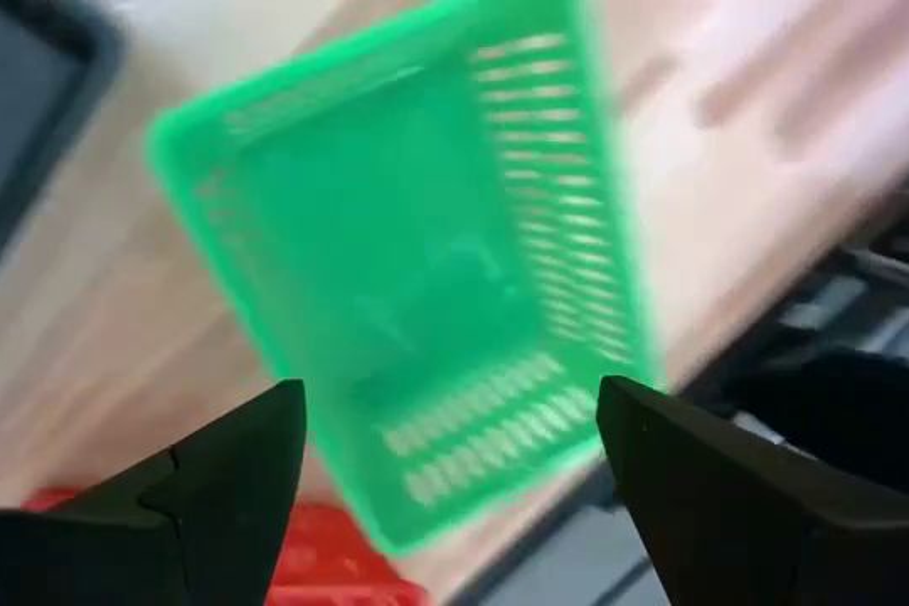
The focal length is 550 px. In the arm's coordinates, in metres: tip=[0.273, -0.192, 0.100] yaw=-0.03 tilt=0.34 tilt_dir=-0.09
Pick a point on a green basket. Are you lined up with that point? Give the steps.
Green basket: at (391, 182)
Going straight down, the gripper lands at: (334, 260)
Gap right in the image ≈ 0.023 m
Gap up in the image ≈ 0.029 m
Image right, in the arm's axes = (cos(yaw), sin(yaw)) = (cos(-0.03), sin(-0.03)) = (1.000, -0.030)
Image up, in the arm's axes = (-sin(yaw), cos(yaw)) = (0.030, 1.000)
Move = gap right × image right + gap up × image up = 0.023 × (1.000, -0.030) + 0.029 × (0.030, 1.000) = (0.024, 0.028) m
New position = tip + move = (0.273, -0.192) + (0.024, 0.028) = (0.297, -0.164) m
Length of the move = √(0.024² + 0.028²) = 0.037 m
Lined up (within 0.02 m)? 0.037 ≥ 0.02, so no
